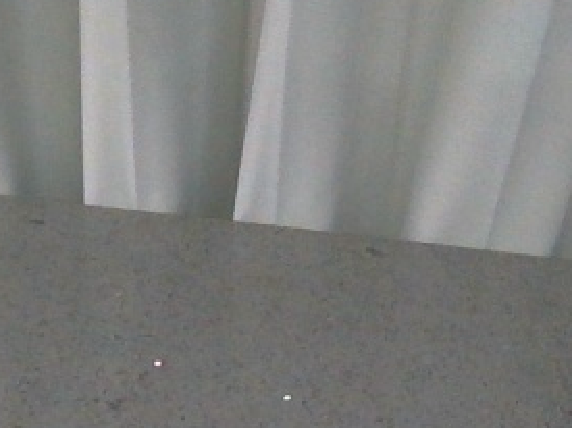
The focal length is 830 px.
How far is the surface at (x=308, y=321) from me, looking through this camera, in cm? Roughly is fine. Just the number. 59
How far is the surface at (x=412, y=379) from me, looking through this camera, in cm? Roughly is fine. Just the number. 54
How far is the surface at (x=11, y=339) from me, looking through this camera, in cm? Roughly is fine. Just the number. 53
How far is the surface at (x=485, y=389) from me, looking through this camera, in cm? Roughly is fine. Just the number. 53
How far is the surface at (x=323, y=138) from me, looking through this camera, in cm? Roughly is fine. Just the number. 66
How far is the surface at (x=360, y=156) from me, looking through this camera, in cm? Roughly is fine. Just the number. 69
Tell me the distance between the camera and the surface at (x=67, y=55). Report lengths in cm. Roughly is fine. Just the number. 67
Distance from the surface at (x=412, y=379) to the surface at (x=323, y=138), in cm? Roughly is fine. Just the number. 22
